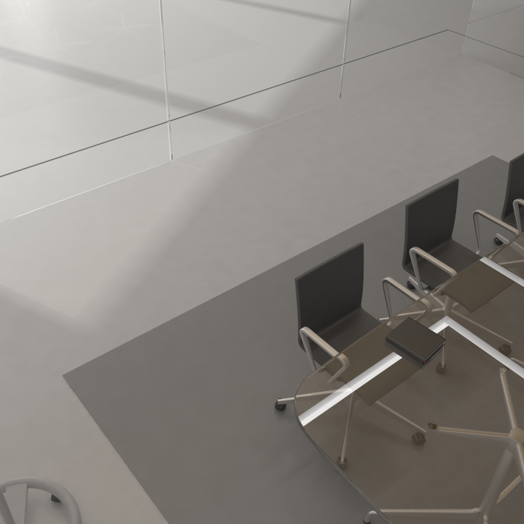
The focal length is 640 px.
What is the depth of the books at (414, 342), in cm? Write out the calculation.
Opposite edges: (392, 329), (434, 356)
Real size: about 20.2 cm
Size in pixels = sqrt((434 - 392)^2 + (356 - 329)^2) = 50 px
Depth = focal length * real size / size in pixels = 640 * 20.2 / 50 = 258.6 cm
